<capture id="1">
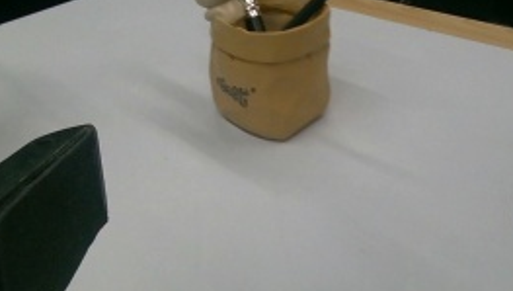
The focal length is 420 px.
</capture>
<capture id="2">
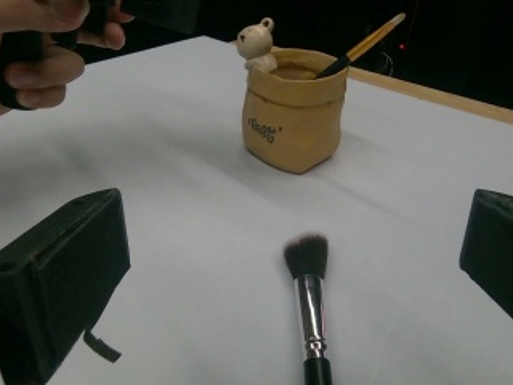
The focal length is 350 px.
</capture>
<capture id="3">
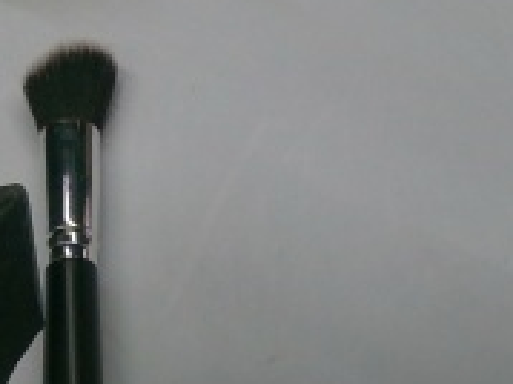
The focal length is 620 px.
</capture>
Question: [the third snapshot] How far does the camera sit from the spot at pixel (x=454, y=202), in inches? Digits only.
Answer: 6.6

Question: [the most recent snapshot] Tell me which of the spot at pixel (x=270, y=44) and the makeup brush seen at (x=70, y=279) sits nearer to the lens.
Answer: makeup brush seen at (x=70, y=279)

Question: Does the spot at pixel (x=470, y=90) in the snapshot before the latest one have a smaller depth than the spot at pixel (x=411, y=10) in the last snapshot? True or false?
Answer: false

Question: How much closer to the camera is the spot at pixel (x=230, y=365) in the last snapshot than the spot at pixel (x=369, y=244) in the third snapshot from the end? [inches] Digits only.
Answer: 2.8

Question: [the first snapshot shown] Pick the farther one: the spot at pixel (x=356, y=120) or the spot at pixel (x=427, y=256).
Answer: spot at pixel (x=356, y=120)

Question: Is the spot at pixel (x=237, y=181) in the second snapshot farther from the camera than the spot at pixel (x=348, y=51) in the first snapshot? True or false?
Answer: false

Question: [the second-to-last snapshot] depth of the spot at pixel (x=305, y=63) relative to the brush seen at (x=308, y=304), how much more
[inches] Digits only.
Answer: 4.7

